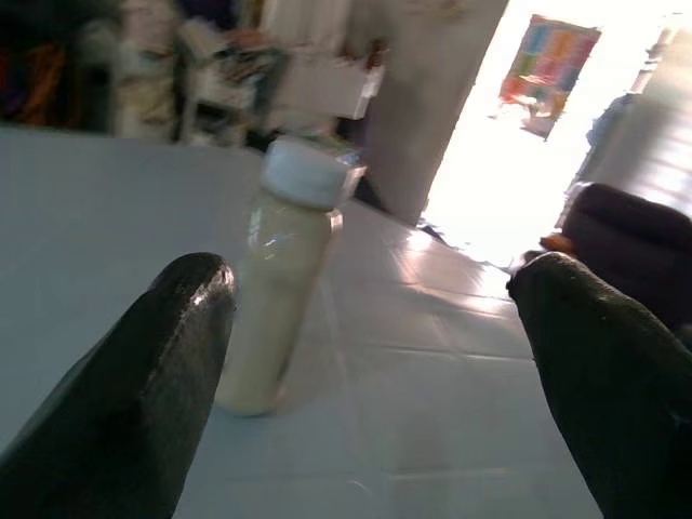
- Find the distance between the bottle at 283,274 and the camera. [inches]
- 7.9 in
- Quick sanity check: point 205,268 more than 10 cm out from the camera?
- no
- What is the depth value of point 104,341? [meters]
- 0.070 m
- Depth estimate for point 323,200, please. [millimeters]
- 193 mm
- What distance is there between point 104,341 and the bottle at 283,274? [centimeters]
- 13.3 cm
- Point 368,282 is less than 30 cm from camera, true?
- no
